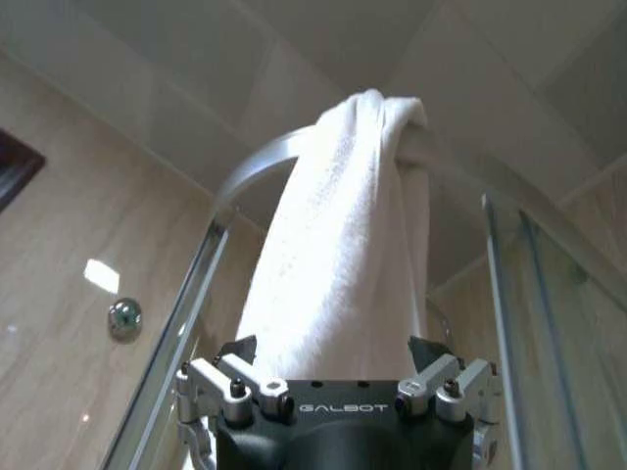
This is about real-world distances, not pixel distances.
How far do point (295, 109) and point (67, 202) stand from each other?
2.445 feet

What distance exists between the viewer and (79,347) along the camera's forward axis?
0.877 m

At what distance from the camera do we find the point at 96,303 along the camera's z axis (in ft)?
3.055

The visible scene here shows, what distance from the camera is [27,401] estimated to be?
785mm

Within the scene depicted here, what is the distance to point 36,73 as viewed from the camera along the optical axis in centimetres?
108.2

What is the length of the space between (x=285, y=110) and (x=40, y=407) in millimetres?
871

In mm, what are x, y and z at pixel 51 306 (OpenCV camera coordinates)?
(-733, 144, 879)

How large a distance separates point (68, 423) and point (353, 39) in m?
1.036

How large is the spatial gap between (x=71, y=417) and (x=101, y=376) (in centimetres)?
9.2

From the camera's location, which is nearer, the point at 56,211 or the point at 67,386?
the point at 67,386

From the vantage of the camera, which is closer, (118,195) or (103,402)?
(103,402)

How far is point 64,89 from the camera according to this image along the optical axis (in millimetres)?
1096

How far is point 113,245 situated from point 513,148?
1.236m

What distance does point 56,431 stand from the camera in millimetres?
789

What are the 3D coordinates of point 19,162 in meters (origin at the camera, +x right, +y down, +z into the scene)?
(-0.893, -0.170, 0.958)

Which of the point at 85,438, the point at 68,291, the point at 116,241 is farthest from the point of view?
the point at 116,241

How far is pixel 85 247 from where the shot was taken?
974 millimetres

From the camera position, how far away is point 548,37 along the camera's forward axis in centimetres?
74.3

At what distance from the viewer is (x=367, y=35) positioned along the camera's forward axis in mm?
819

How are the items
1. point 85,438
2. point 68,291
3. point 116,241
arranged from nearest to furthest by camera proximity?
point 85,438 < point 68,291 < point 116,241

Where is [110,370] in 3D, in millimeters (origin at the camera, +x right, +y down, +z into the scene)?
(-578, 279, 889)

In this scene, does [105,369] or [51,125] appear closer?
[105,369]

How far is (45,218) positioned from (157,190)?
31.6 cm
